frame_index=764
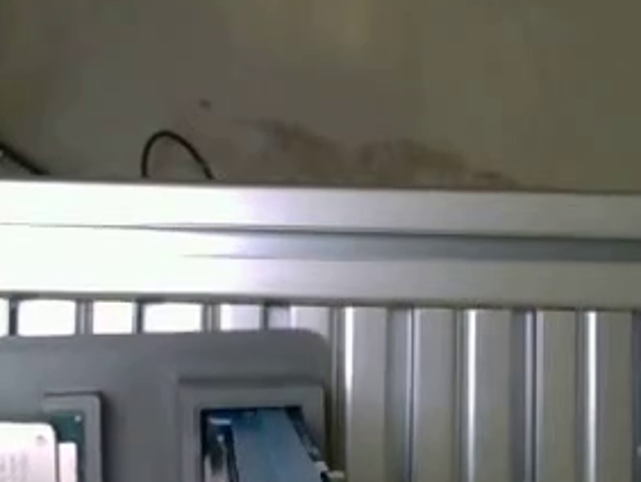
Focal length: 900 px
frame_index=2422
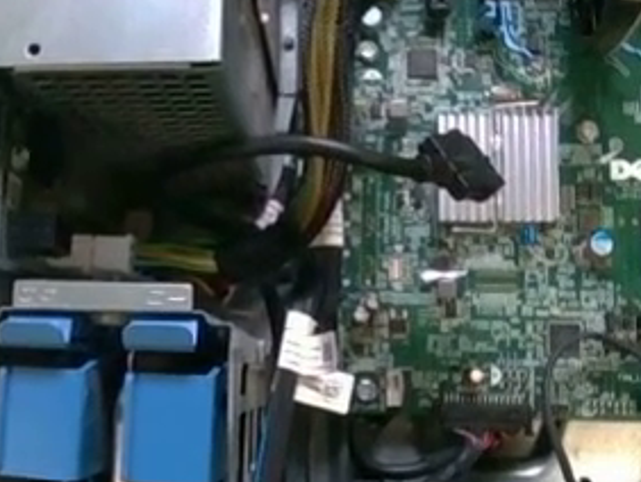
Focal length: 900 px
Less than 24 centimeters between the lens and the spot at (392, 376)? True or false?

false

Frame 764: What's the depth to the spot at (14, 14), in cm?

110.9 centimeters

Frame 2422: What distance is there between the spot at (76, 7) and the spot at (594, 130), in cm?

21.8 centimeters

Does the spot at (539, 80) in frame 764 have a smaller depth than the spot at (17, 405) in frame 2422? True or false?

false

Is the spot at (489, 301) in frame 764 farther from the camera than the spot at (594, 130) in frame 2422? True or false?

false

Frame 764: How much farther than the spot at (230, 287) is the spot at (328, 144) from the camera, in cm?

88.7 centimeters

